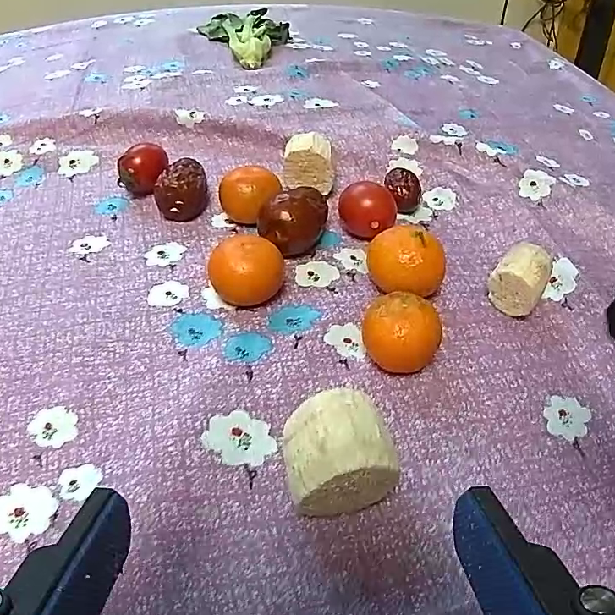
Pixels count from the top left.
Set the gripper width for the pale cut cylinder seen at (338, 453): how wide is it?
I'd estimate 3.4 cm.
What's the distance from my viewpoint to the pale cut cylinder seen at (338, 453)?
14.9 cm or so.
